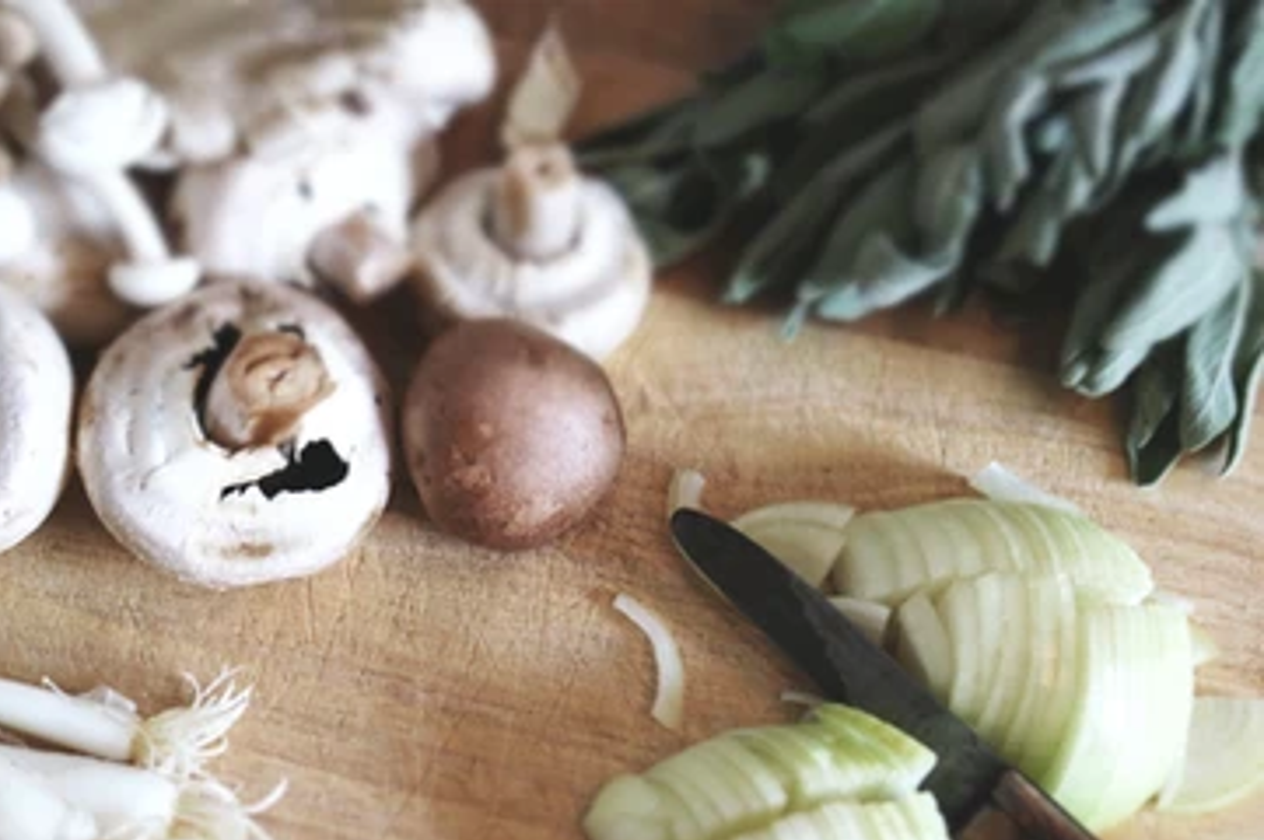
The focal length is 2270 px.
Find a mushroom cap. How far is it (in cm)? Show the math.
Pixel: (218, 481)
Edges: (85, 407), (390, 488)
Size in pixels = √((390 − 85)² + (488 − 407)²) = 316 px
True size ≈ 5.3 cm
Distance from the camera = focal length × true size ÷ size in pixels = 2270 × 5.3 ÷ 316 = 38.1 cm
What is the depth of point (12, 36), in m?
0.403
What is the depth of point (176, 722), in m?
0.374
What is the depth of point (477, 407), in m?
0.382
